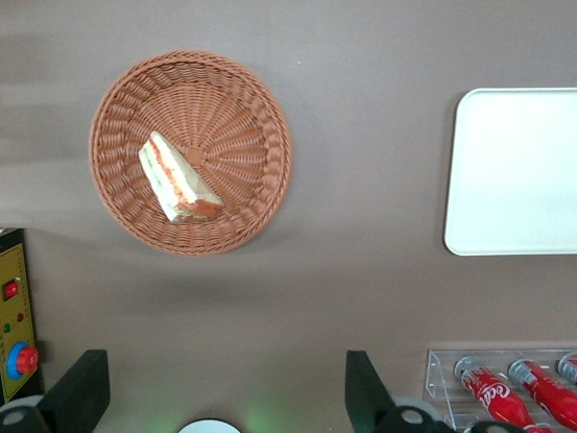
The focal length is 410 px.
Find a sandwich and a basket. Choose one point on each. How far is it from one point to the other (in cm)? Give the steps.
Sandwich: pixel (176, 178), depth: about 55.5 cm
Basket: pixel (248, 109), depth: about 60.4 cm
Gap across the image: about 14.7 cm
Depth gap = 60.4 - 55.5 = 4.9 cm
Distance = sqrt(gap across the image^2 + depth gap^2) = sqrt(14.7^2 + 4.9^2) = 15.5 cm
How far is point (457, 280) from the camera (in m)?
0.691
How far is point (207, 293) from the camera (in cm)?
69.3
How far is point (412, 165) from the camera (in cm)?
64.3
